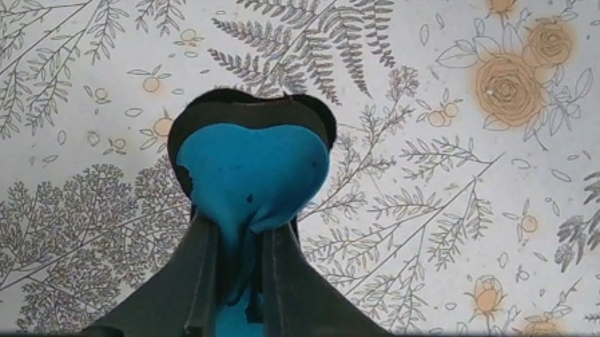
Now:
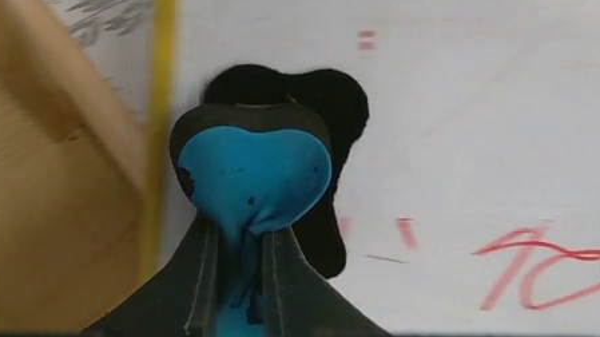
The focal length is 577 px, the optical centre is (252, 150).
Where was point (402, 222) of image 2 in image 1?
out of view
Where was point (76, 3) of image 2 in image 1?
out of view
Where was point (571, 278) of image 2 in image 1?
out of view
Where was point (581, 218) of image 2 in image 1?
out of view
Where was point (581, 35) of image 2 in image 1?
out of view
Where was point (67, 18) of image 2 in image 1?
out of view
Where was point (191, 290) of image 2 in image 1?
on the gripper
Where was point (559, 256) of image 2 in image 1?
out of view
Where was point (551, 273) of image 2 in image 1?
out of view
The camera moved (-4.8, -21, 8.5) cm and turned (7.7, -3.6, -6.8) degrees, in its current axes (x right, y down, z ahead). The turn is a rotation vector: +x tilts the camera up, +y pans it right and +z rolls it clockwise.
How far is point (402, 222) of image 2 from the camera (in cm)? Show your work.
Same point in image 1: out of view, so can't triangulate
Depth by eye ≈ 15.4 cm
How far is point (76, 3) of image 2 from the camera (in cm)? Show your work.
Same point in image 1: out of view, so can't triangulate
Depth by eye ≈ 29.8 cm
